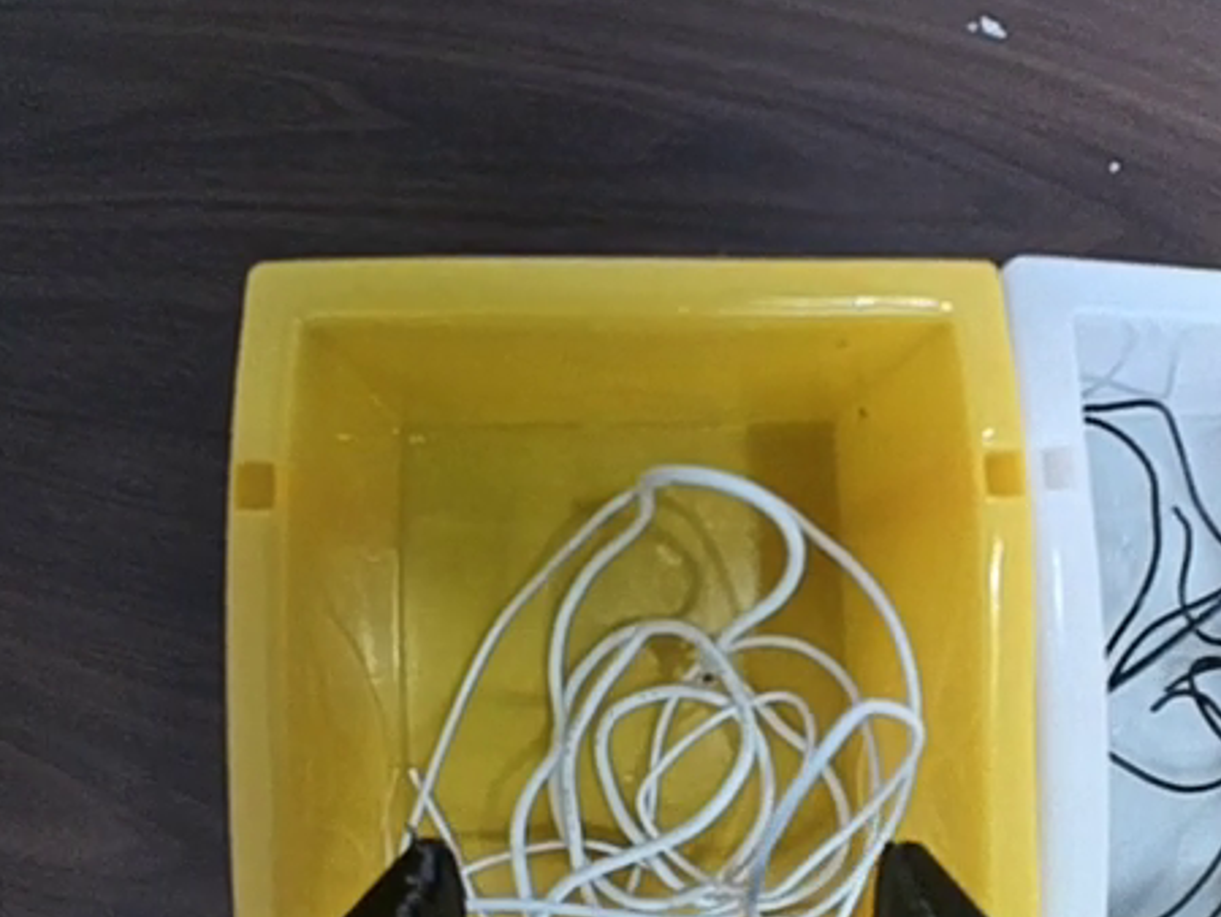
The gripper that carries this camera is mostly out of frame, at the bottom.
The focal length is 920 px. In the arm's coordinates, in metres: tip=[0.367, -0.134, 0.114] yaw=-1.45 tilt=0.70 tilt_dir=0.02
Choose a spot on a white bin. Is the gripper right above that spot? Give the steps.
White bin: at (1054, 687)
Spot straight below the gripper: (631, 780)
Gap right in the picture ≈ 0.060 m
Gap up in the picture ≈ 0.020 m
Picture right, in the arm's axes = (cos(yaw), sin(yaw)) = (cos(-1.45), sin(-1.45)) = (0.121, -0.993)
Picture up, in the arm's axes = (-sin(yaw), cos(yaw)) = (0.993, 0.121)
Move = gap right × picture right + gap up × picture up = 0.060 × (0.121, -0.993) + 0.020 × (0.993, 0.121) = (0.027, -0.057) m
Goal = tip + move = (0.367, -0.134) + (0.027, -0.057) = (0.394, -0.191) m
Length of the move = √(0.027² + (-0.057)²) = 0.063 m
Lined up (within 0.02 m)? 0.063 ≥ 0.02, so no
